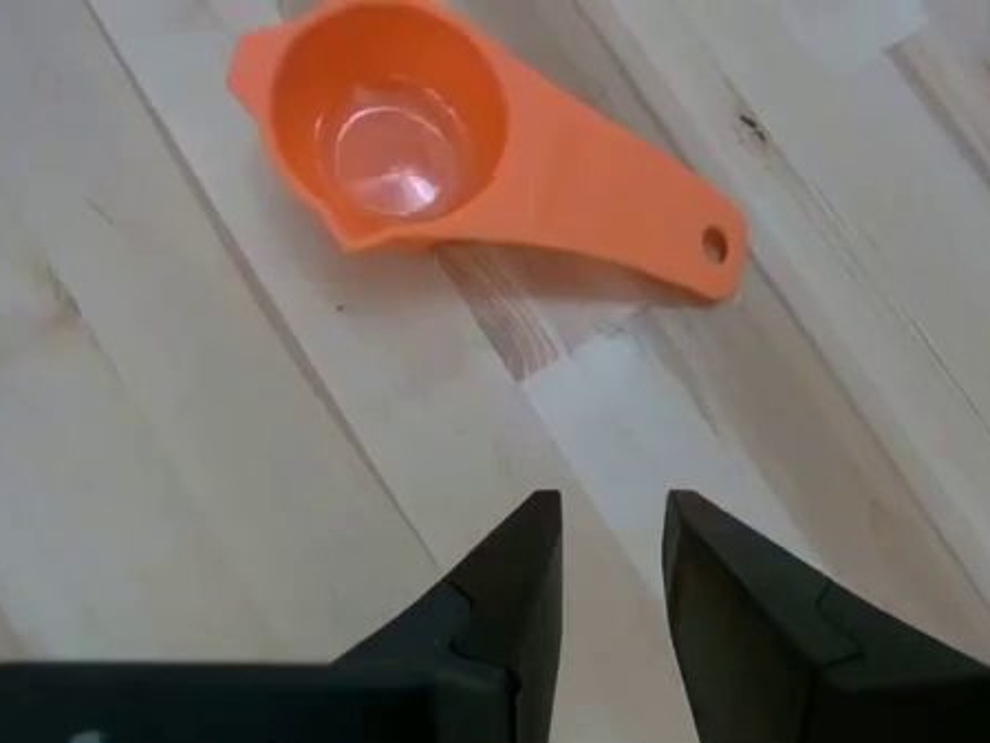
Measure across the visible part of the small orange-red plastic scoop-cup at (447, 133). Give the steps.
Real size: about 10.9 cm
Endpoints: (246, 106), (679, 164)
Size in the image = sqrt((679 - 246)^2 + (164 - 106)^2) = 437 px
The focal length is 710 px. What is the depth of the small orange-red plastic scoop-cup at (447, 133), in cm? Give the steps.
Depth = focal length * real size / size in the image = 710 * 10.9 / 437 = 17.7 cm
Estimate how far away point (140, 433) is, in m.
0.18
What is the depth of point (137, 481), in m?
0.18
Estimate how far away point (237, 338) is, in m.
0.19
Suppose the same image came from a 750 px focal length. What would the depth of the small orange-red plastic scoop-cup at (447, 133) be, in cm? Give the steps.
Depth = focal length * real size / size in the image = 750 * 10.9 / 437 = 18.7 cm
